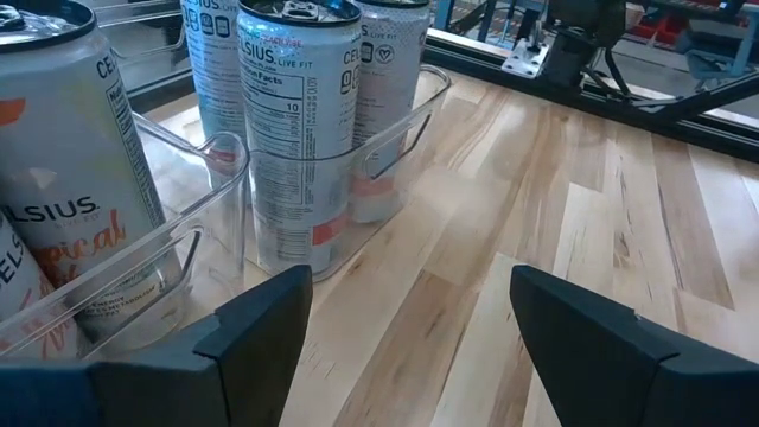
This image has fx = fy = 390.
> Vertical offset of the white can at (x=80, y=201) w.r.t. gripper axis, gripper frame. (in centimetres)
1.2 up
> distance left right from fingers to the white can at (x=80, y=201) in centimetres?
12.5 to the left
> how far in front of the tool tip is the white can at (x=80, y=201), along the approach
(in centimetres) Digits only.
4.1
